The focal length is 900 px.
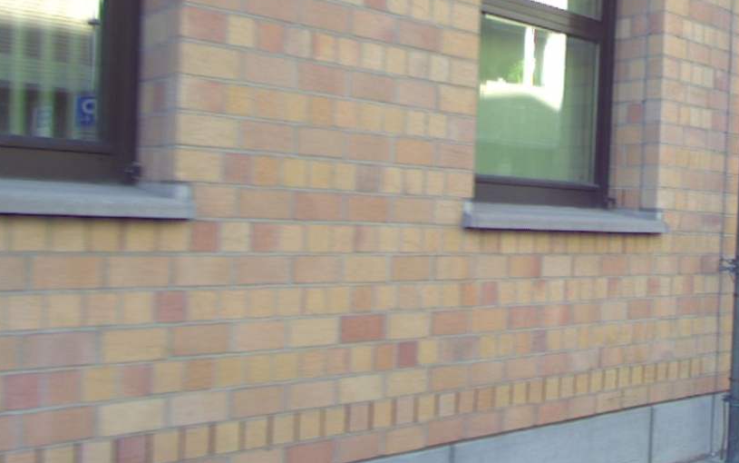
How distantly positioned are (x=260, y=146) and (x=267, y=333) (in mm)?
708

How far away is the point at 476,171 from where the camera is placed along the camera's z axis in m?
4.23

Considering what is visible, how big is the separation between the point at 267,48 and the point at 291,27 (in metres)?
0.14

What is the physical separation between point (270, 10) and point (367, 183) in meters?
0.80

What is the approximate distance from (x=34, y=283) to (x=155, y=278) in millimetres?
408

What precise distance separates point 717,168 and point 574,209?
51.1 inches

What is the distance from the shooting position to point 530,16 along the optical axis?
193 inches

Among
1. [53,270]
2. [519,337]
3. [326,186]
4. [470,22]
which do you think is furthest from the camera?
[519,337]

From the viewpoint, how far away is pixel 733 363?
5.69 meters

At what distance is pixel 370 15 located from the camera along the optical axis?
3.83 meters

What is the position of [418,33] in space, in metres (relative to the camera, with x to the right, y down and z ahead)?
(0.22, -0.85, 3.99)

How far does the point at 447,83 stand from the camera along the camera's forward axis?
412 cm

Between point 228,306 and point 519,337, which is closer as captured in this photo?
point 228,306

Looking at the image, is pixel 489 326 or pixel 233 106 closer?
pixel 233 106

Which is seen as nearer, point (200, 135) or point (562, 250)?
point (200, 135)

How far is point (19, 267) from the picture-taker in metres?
3.03

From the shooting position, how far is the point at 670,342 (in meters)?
5.28

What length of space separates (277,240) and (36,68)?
1122 mm

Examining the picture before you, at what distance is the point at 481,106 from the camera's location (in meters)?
4.22

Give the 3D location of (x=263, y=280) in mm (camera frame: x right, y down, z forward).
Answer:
(-410, 186, 3587)

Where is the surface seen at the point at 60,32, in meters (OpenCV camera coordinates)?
(-1.19, -0.74, 3.62)

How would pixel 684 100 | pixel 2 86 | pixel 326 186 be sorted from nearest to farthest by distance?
1. pixel 2 86
2. pixel 326 186
3. pixel 684 100

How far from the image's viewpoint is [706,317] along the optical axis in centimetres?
549
